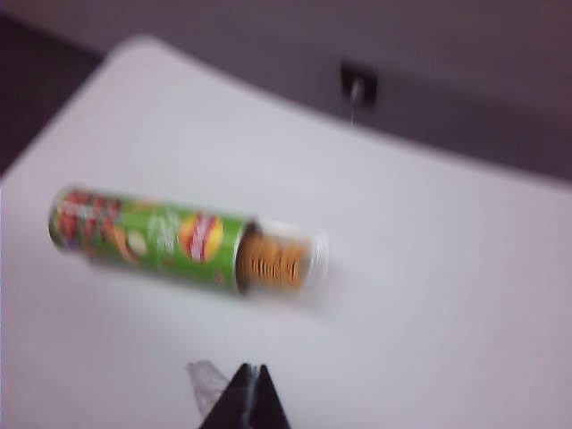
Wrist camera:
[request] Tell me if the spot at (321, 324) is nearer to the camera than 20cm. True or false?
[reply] False.
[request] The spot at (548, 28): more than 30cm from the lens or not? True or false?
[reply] True.
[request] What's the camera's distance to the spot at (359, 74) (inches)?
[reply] 35.4in.
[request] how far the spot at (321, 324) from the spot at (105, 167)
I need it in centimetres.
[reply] 34.2cm.
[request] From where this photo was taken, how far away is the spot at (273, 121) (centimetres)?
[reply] 50.9cm.
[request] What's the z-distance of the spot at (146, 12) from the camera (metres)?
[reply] 1.141m.
